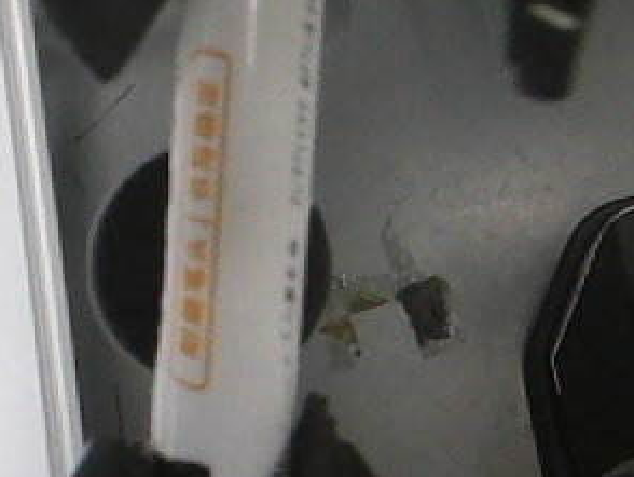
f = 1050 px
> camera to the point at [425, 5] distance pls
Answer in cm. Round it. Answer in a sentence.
The point at [425, 5] sits 112 cm from the camera.
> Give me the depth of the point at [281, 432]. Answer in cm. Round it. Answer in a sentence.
The distance between the lens and the point at [281, 432] is 11 cm.
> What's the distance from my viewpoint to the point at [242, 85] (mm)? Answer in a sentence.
Looking through the camera, the point at [242, 85] is about 108 mm away.
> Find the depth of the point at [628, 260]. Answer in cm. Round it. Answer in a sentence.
The estimated depth of the point at [628, 260] from the camera is 91 cm.
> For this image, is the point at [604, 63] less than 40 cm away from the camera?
No.
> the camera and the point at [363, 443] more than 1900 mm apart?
No.
